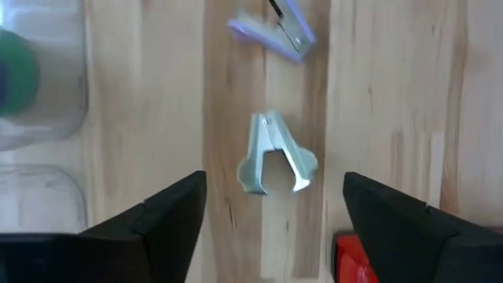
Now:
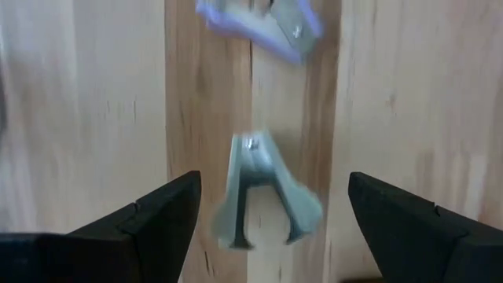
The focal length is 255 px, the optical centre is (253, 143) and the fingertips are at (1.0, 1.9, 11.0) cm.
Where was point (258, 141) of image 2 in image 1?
[271, 117]
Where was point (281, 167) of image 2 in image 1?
[288, 136]
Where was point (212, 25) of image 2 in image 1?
[238, 37]
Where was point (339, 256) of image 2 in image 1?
[333, 213]
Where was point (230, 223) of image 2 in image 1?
[251, 174]
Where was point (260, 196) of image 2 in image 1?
[273, 158]
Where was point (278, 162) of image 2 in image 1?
[286, 133]
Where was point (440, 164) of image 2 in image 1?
[408, 141]
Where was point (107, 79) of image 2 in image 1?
[161, 78]
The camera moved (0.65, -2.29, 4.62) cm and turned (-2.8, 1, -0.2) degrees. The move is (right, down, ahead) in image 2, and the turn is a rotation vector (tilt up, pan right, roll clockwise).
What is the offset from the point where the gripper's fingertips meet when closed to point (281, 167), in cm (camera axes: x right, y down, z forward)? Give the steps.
In image 1: (288, 136)
Lens distortion: small
Without the rotation = (288, 136) rotated by (2.8, -1, 0.2) degrees = (284, 124)
Parallax in y = 124 - 167 = -43 px
Pixels from centre = 124 - 143 = -19 px
Depth = (focal length × move down - pixels from centre × move ahead) / parallax = (255 × (-2.29) - (-19) × 4.62) / (-43) = (-583.95 - (-87.78)) / (-43) = -496.17 / (-43) = 11.5 cm
Right of the camera = (x - centre x) × depth / focal length = (281 - 253) × 11.5 / 255 = 1.3 cm
Down from the camera = (y - centre y) × depth / focal length = (167 - 143) × 11.5 / 255 = 1.1 cm
Offset = (right, down, depth) - fingertips = (1.3, 1.1, 11.5) - (1.0, 1.9, 11.0) = (0.3, -0.8, 0.5) cm
Between the fingers? maybe
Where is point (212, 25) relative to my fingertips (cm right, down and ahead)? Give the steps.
In image 1: (238, 37)
Lens distortion: small
Without the rotation = (238, 37) rotated by (2.8, -1, 0.2) degrees = (234, 22)
Parallax in x = 234 - 212 = 22 px
Pixels from centre = 234 - 253 = -19 px
Depth = (focal length × move right - pixels from centre × move ahead) / parallax = (255 × 0.65 - (-19) × 4.62) / 22 = (165.75 - (-87.78)) / 22 = 253.53 / 22 = 11.5 cm
Right of the camera = (x - centre x) × depth / focal length = (212 - 253) × 11.5 / 255 = -1.8 cm
Down from the camera = (y - centre y) × depth / focal length = (25 - 143) × 11.5 / 255 = -5.3 cm
Offset = (right, down, depth) - fingertips = (-1.8, -5.3, 11.5) - (1.0, 1.9, 11.0) = (-2.8, -7.2, 0.5) cm
Between the fingers? no
